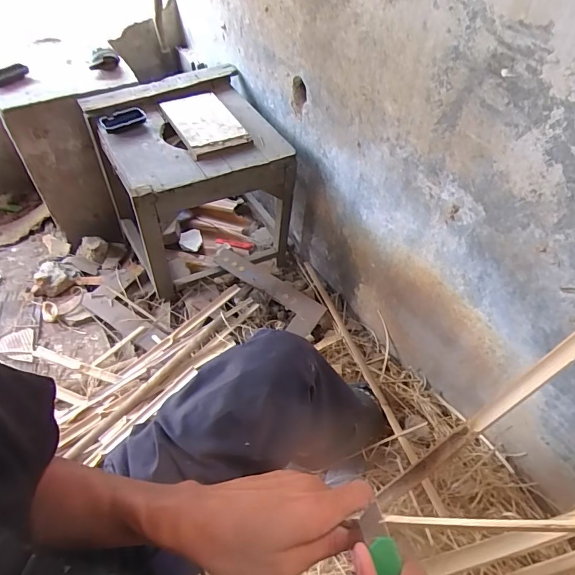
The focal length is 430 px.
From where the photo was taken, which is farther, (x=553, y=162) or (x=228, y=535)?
(x=553, y=162)

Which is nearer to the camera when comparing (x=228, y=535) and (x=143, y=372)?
(x=228, y=535)

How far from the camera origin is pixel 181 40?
1469 mm

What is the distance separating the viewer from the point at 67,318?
1.205 m

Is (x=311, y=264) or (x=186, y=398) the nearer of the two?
(x=186, y=398)

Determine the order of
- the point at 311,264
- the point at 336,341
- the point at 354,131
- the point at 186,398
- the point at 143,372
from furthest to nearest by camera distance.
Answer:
the point at 311,264 > the point at 336,341 > the point at 143,372 > the point at 354,131 > the point at 186,398

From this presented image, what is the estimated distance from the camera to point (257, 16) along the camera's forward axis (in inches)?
43.21

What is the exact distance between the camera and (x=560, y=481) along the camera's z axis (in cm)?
84.4

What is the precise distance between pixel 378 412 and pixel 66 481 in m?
0.759

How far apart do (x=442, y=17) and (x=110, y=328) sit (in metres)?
1.052

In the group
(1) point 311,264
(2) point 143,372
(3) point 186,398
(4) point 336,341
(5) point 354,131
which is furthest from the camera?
(1) point 311,264

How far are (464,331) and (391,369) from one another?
0.288 meters

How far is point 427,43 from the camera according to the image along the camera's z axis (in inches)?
27.20

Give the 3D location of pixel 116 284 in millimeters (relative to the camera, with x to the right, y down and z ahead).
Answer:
(-507, -8, 1260)

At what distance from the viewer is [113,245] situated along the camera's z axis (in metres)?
1.430

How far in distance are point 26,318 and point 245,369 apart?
0.938 metres

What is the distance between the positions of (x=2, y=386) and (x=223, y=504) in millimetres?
236

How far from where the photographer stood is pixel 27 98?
1.135 m

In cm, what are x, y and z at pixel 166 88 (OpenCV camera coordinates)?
(-33.2, -55.0, 117.5)

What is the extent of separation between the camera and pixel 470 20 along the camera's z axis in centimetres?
62.3

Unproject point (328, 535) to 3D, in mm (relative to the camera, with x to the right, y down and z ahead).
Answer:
(29, 178, 307)

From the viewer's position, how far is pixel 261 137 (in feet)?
3.633

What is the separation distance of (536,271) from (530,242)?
4.9 centimetres
